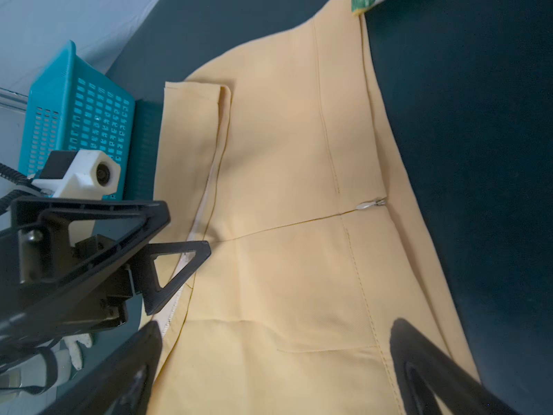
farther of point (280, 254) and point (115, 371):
point (280, 254)
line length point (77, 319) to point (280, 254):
14.9 centimetres
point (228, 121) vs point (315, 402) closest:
point (315, 402)
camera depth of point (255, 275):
22.2 centimetres
